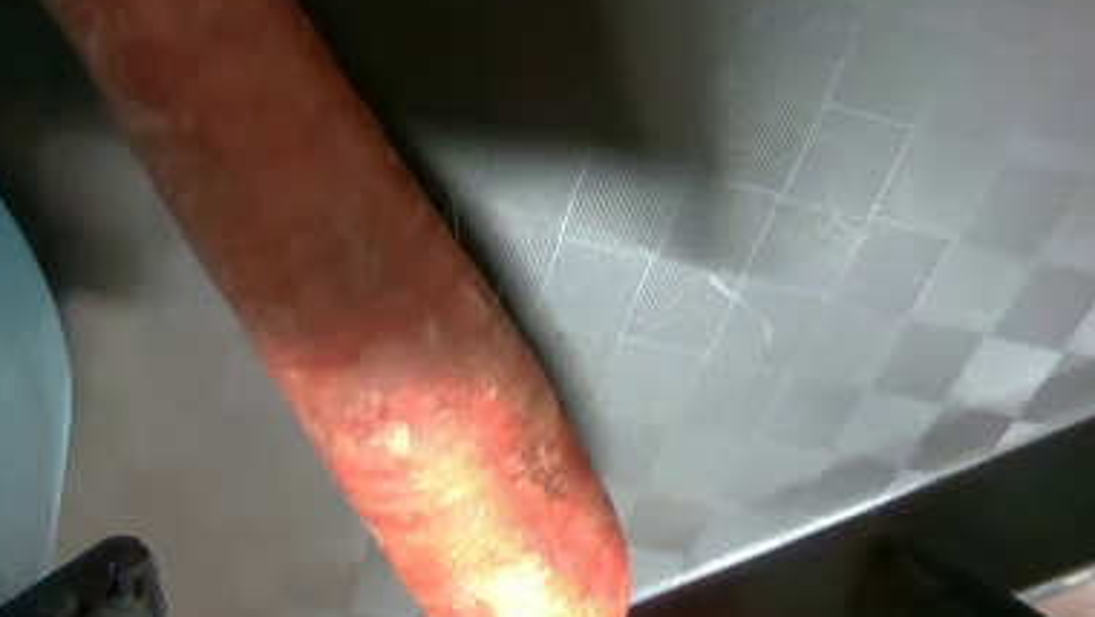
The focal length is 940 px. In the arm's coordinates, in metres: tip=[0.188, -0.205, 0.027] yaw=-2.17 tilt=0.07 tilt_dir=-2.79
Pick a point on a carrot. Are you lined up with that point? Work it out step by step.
Carrot: at (399, 361)
Where the gripper would land: (491, 520)
Error right in the image ≈ -0.009 m
Error up in the image ≈ 0.020 m
Image right, in the arm's axes = (cos(yaw), sin(yaw)) = (cos(-2.17), sin(-2.17)) = (-0.564, -0.826)
Image up, in the arm's axes = (-sin(yaw), cos(yaw)) = (0.826, -0.564)
Move = error right * image right + error up * image up = -0.009 * (-0.564, -0.826) + 0.020 * (0.826, -0.564) = (0.022, -0.004) m
Goal = tip + move = (0.188, -0.205) + (0.022, -0.004) = (0.210, -0.209) m
Length of the move = sqrt(0.022^2 + (-0.004)^2) = 0.022 m
Lined up (within 0.02 m)? 0.022 >= 0.02, so no
